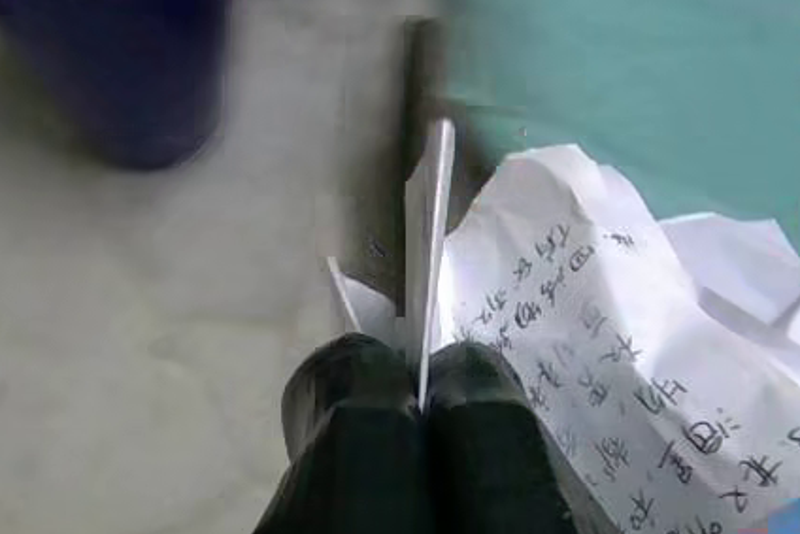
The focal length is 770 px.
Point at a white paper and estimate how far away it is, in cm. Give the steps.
Position in the image: (678, 351)
Opposite edges: (511, 158), (795, 497)
Apparent span = √((795 - 511)² + (497 - 158)²) = 442 px
Physical span ≈ 6.1 cm
Depth = focal length · physical span / apparent span = 770 · 6.1 / 442 = 10.6 cm
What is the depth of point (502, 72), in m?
0.40
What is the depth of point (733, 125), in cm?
37.8
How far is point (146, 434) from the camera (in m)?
0.79
